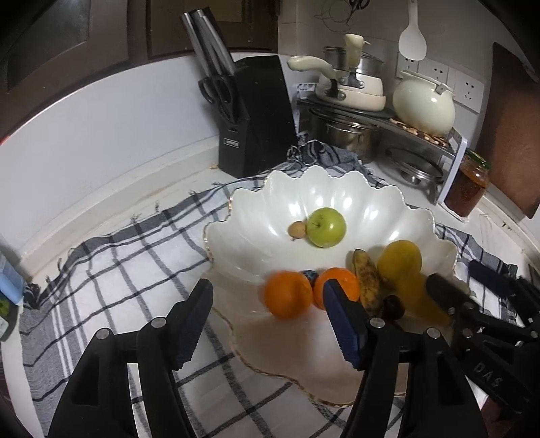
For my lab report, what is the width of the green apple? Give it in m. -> 0.048m.
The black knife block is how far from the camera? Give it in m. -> 0.345m.
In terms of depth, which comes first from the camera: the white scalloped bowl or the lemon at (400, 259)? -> The lemon.
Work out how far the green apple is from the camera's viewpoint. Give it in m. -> 0.232m.
